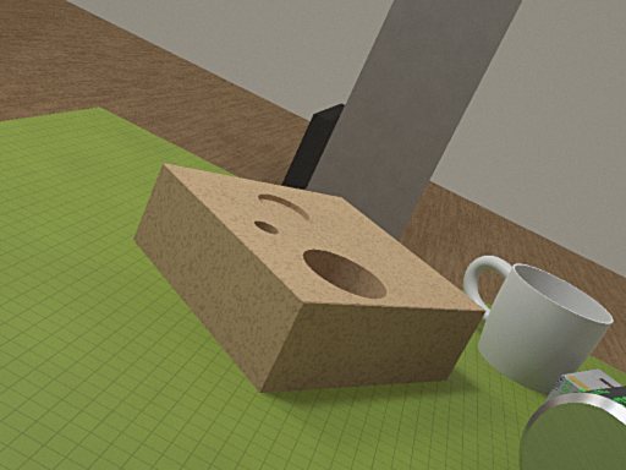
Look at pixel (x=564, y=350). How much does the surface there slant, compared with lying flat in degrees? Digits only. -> 86
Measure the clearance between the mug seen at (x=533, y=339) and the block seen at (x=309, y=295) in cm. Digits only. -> 5.8
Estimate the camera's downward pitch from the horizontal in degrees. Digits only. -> 17
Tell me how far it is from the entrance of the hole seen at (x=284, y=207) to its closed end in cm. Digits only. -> 0.4
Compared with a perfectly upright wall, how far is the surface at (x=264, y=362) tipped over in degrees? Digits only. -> 0
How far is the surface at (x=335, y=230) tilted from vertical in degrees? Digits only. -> 90
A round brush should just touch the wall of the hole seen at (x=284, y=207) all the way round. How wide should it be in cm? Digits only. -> 3.2
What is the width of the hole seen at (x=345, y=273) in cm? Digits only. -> 4.6
